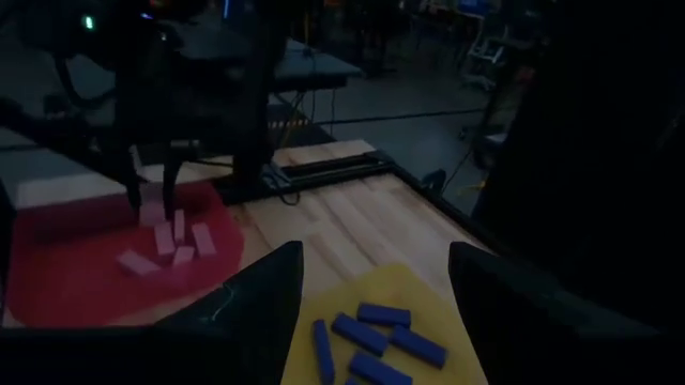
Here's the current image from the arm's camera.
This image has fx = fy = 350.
Q1. If I'm looking through this camera, how far away is point [485, 120]? (Unit: centimetres) Leave out the unit.
A1. 367.9

Q2. If I'm looking through this camera, how far away is point [436, 252]? (Unit: centimetres) Leave out the unit.
A2. 64.6

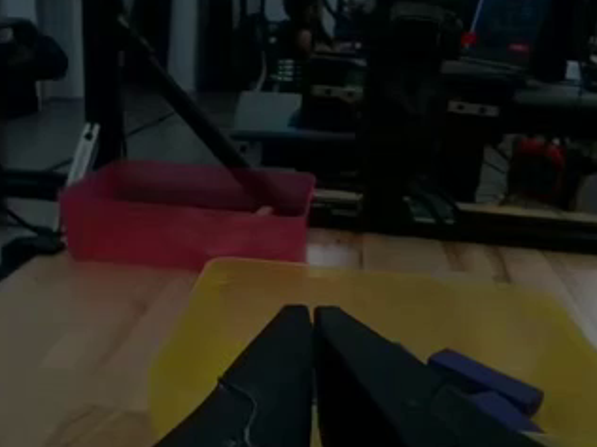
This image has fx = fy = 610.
Q3. If I'm looking through this camera, how far away is point [36, 429]? (Unit: centimetres) Leave out the unit.
A3. 35.8

Q4. If I'm looking through this camera, how far away is point [492, 432]? (Unit: centimetres) Leave out the unit.
A4. 6.4

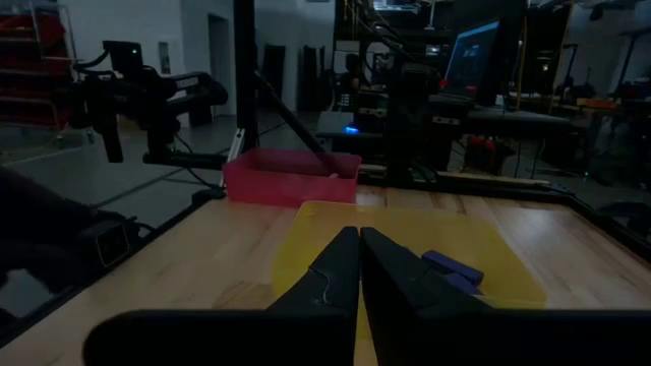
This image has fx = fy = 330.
Q5. If I'm looking through this camera, how far away is point [423, 118]? (Unit: centimetres) Leave out the unit.
A5. 57.4

Q6. If I'm looking through this camera, how far away is point [507, 63]? (Unit: centimetres) Leave out the unit.
A6. 100.3

